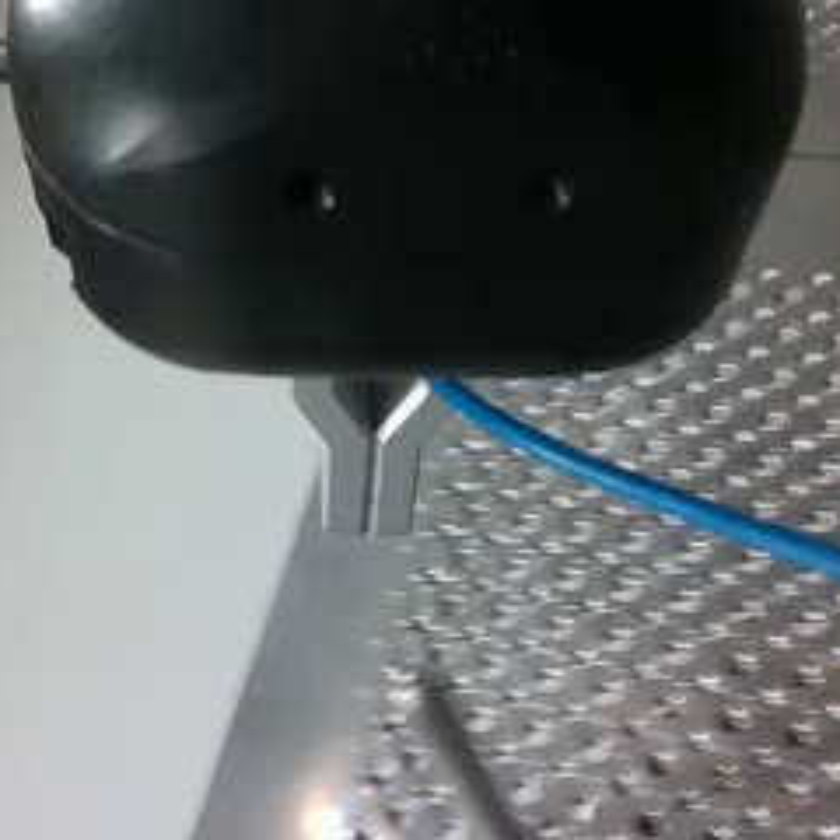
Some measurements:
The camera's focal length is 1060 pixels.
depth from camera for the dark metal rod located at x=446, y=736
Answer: 380 millimetres.
